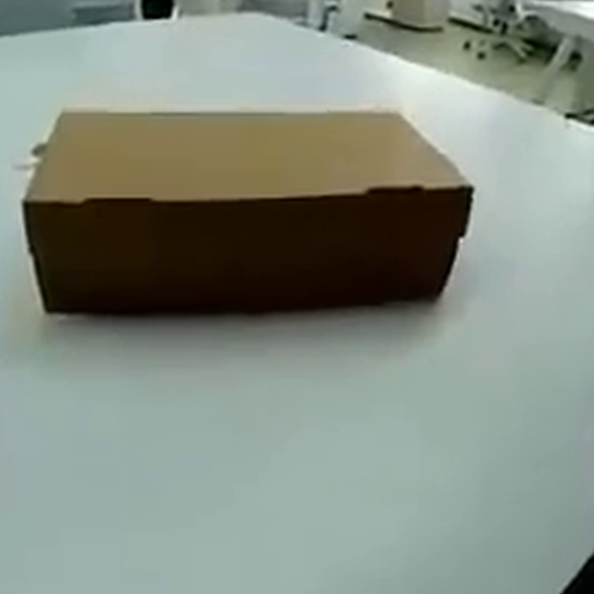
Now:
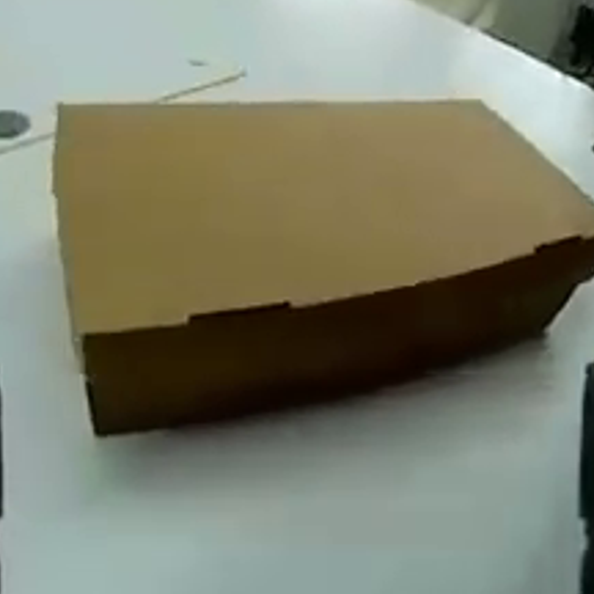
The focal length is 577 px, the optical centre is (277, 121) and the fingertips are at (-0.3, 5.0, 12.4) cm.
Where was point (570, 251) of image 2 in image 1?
[417, 202]
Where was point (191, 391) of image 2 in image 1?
[106, 276]
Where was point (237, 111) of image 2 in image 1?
[194, 116]
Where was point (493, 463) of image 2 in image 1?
[383, 385]
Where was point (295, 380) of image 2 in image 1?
[189, 286]
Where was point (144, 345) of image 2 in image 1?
[61, 221]
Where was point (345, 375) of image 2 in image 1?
[234, 291]
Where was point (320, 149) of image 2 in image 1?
[233, 134]
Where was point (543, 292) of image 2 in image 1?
[416, 248]
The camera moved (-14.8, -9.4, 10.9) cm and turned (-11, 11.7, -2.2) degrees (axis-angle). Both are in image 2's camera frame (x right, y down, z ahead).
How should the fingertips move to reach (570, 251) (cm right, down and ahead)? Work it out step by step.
In image 1: (417, 202)
Lens distortion: too large to triangulate
Depth by eye ≈ 29.4 cm
Right of the camera ≈ 16.8 cm
Down from the camera ≈ 7.4 cm
Offset = (right, down, depth) - fingertips = (16.8, 7.4, 29.4) - (-0.3, 5.0, 12.4) = (17.1, 2.4, 17.0) cm
If I closed now, would that point be between the fingertips? no
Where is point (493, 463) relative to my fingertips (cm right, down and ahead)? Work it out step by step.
In image 1: (383, 385)
Lens distortion: too large to triangulate
Depth by eye ≈ 26.1 cm
Right of the camera ≈ 11.9 cm
Down from the camera ≈ 18.8 cm
Offset = (right, down, depth) - fingertips = (11.9, 18.8, 26.1) - (-0.3, 5.0, 12.4) = (12.2, 13.8, 13.7) cm
If I closed now, would that point be between the fingertips? no
